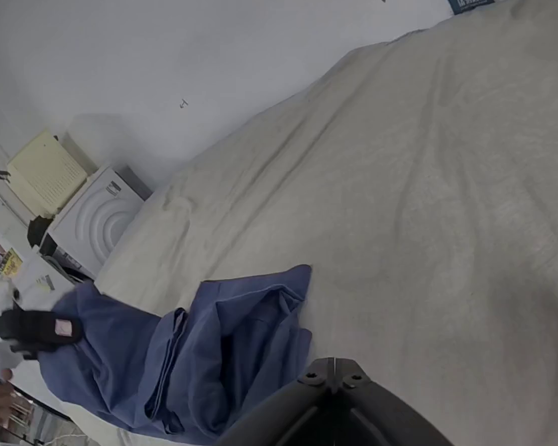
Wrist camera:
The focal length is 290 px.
Depth to the spot at (406,387), please.
Options: 152 millimetres | 277 millimetres

152 millimetres

The spot at (174,122) and the spot at (416,384): which of them is farther from the lens?
Options: the spot at (174,122) | the spot at (416,384)

the spot at (174,122)

160 millimetres: is the spot at (307,249) farther than that from the camera?
Options: No | Yes

Yes

In this picture, how far from the camera is the spot at (426,142)?
Options: 301 millimetres | 168 millimetres

301 millimetres

How far does the camera sit from the spot at (419,108)?
Options: 363 millimetres | 771 millimetres | 529 millimetres

363 millimetres

is the spot at (258,65) closer than 2300 millimetres to the camera
Options: No | Yes

Yes

Any idea how far the spot at (307,249) is from the spot at (419,108)?
Options: 265 millimetres | 508 millimetres | 974 millimetres

265 millimetres

